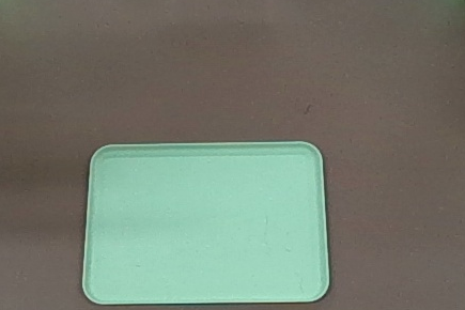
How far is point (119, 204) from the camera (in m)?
1.147
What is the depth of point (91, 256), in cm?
111.7
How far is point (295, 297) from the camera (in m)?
1.087
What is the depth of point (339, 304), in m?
1.085
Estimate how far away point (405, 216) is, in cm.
113.4
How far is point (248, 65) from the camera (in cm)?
123.5
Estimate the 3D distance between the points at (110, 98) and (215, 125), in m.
0.190
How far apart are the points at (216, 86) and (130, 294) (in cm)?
39.3
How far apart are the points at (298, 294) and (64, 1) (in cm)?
68.4
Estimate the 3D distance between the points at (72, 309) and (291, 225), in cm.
36.9
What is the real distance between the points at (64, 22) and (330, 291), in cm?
67.6
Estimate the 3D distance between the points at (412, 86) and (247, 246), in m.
0.409
